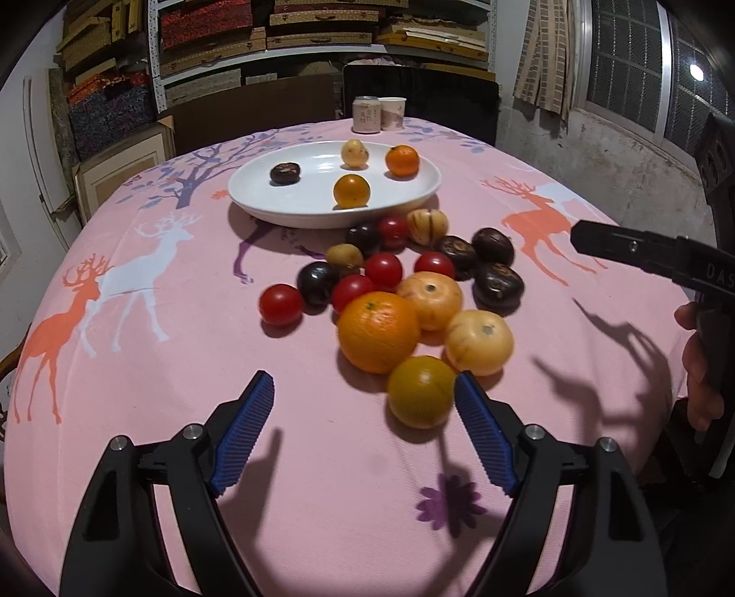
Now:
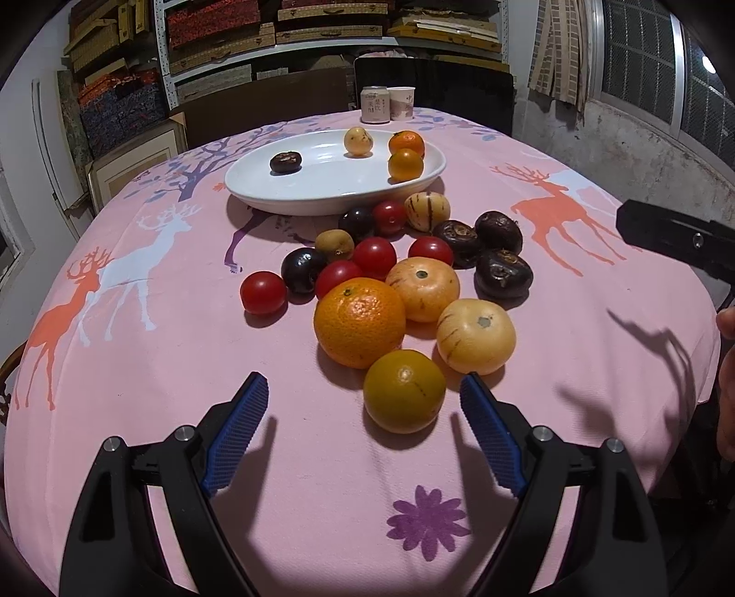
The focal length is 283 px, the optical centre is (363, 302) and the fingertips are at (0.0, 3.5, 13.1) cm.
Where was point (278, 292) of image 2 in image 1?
[295, 304]
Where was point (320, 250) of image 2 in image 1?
[332, 264]
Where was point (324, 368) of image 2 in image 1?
[345, 374]
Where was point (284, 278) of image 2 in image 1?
[301, 291]
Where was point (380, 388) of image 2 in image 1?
[403, 390]
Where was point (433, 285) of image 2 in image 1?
[441, 298]
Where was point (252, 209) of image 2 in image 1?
[256, 220]
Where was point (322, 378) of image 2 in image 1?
[344, 383]
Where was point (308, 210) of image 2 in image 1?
[313, 223]
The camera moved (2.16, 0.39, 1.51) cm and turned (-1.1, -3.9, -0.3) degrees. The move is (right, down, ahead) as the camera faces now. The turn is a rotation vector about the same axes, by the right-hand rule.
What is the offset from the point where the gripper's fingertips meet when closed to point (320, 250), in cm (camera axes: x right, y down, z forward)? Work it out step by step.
Same point in image 1: (332, 264)
Lens distortion: small
Without the rotation = (332, 264) rotated by (1.1, 3.9, 0.3) degrees = (352, 259)
Disparity in x = 352 - 320 = 32 px
Pixels from centre = 352 - 363 = -11 px
Depth = (focal length * move right - pixels from centre * move ahead) / disparity = (283 * 2.16 - (-11) * 1.51) / 32 = (611.28 - (-16.61)) / 32 = 627.89 / 32 = 19.6 cm
Right of the camera = (x - centre x) * depth / focal length = (320 - 363) * 19.6 / 283 = -3.0 cm
Down from the camera = (y - centre y) * depth / focal length = (250 - 302) * 19.6 / 283 = -3.6 cm
Offset = (right, down, depth) - fingertips = (-3.0, -3.6, 19.6) - (0.0, 3.5, 13.1) = (-3.0, -7.1, 6.5) cm
If I closed now, would that point be between the fingertips? no
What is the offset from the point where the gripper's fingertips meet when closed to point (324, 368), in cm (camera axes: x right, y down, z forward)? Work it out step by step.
Same point in image 1: (345, 374)
Lens distortion: small
Without the rotation = (345, 374) rotated by (1.1, 3.9, 0.3) degrees = (364, 368)
Disparity in x = 364 - 324 = 40 px
Pixels from centre = 364 - 363 = 1 px
Depth = (focal length * move right - pixels from centre * move ahead) / disparity = (283 * 2.16 - 1 * 1.51) / 40 = (611.28 - 1.51) / 40 = 609.77 / 40 = 15.2 cm
Right of the camera = (x - centre x) * depth / focal length = (324 - 363) * 15.2 / 283 = -2.1 cm
Down from the camera = (y - centre y) * depth / focal length = (368 - 302) * 15.2 / 283 = 3.5 cm
Offset = (right, down, depth) - fingertips = (-2.1, 3.5, 15.2) - (0.0, 3.5, 13.1) = (-2.1, 0.0, 2.1) cm
If I closed now, would that point be between the fingertips? no
